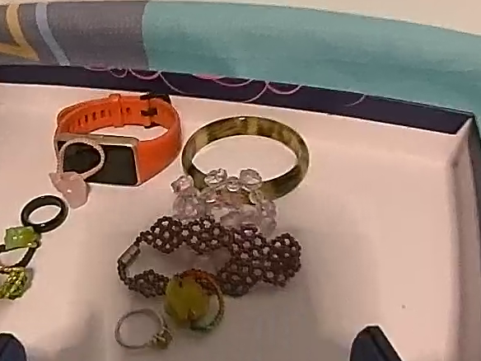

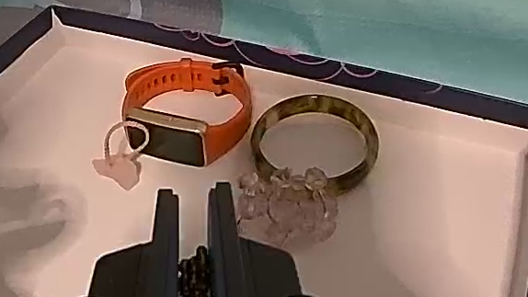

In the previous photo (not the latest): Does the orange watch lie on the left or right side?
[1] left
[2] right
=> [1] left
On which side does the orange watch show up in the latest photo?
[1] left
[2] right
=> [1] left
